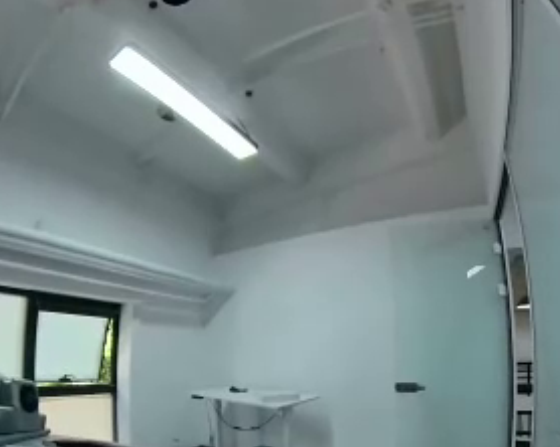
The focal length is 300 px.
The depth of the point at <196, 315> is 357 centimeters.
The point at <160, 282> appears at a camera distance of 323 centimeters.
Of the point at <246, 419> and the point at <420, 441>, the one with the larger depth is the point at <246, 419>.
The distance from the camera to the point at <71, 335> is 259 centimeters.
